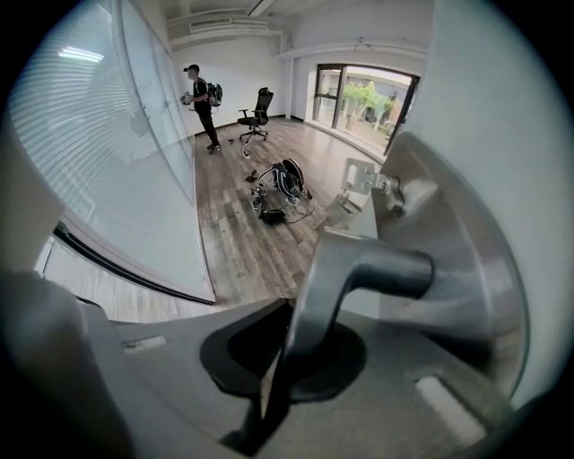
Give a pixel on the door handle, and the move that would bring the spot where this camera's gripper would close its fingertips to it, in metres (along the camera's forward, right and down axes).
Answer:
[364, 266], offset (-0.042, 0.047, -0.034)

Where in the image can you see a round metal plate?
(471, 268)

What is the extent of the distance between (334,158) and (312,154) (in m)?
0.39

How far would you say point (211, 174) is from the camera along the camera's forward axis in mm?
1859

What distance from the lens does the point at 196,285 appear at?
777 millimetres

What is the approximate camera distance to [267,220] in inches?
51.36

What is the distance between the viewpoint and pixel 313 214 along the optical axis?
143.3 centimetres

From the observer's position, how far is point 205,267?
3.409 ft

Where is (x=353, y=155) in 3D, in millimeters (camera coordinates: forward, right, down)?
(2323, 1278, -1481)

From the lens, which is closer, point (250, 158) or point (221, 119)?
point (250, 158)

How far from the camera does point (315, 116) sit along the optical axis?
3307mm

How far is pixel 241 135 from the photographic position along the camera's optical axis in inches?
103.28

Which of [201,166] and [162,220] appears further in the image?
[201,166]

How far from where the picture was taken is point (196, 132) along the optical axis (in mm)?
2978

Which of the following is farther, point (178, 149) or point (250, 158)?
point (250, 158)

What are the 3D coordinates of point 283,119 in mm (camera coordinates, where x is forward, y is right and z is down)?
(3669, -160, -3593)

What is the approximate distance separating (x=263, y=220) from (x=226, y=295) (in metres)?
0.76

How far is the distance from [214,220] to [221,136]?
2.92m

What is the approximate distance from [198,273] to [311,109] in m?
4.76
